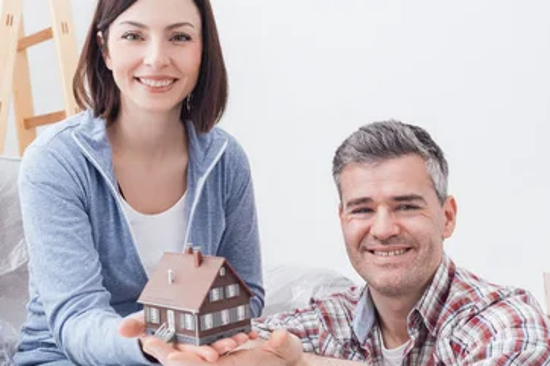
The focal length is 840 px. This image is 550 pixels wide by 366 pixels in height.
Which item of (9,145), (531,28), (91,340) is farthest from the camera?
(9,145)

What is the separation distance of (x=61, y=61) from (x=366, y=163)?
1172 mm

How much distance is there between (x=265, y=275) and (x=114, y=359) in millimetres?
820

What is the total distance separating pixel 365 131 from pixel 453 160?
3.53ft

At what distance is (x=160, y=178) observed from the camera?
1233 millimetres

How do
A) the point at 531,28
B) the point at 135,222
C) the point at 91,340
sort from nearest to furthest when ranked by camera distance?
the point at 91,340, the point at 135,222, the point at 531,28

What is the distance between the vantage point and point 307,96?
2.40m

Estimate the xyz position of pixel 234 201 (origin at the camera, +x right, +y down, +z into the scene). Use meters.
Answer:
(-0.06, 0.03, 1.29)

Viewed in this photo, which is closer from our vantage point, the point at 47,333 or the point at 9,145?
the point at 47,333

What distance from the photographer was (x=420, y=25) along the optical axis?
228 centimetres

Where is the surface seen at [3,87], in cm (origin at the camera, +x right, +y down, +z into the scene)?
(-69, -24, 210)

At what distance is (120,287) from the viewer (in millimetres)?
1170

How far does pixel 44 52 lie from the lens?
2.68m

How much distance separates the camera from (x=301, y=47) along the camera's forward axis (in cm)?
240

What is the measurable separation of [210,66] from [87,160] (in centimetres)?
24

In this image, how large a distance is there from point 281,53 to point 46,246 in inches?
56.6

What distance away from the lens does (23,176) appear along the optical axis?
1142 mm

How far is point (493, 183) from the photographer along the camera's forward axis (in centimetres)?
222

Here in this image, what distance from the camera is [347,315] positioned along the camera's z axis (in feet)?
4.13

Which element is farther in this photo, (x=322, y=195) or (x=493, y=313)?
(x=322, y=195)

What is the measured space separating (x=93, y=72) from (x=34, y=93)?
5.07ft

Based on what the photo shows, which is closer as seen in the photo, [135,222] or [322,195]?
[135,222]

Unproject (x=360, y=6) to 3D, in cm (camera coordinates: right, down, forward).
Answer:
(24, -49, 234)
